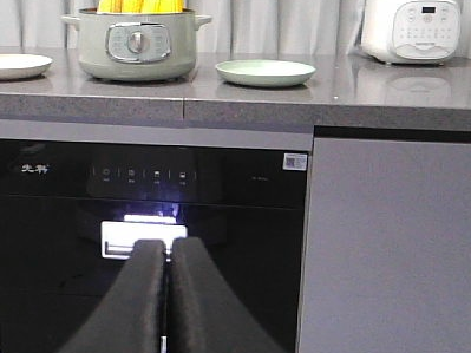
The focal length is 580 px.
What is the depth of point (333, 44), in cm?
157.9
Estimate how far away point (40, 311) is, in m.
1.175
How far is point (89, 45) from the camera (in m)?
1.126
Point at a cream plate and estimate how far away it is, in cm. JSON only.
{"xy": [249, 77], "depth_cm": 109.2}
